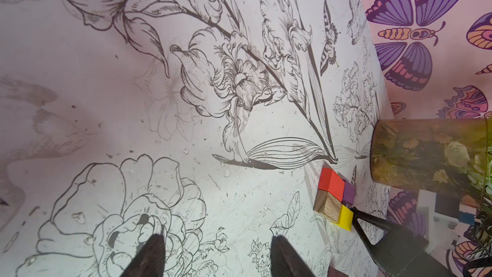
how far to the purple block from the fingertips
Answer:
roughly 13.9 inches
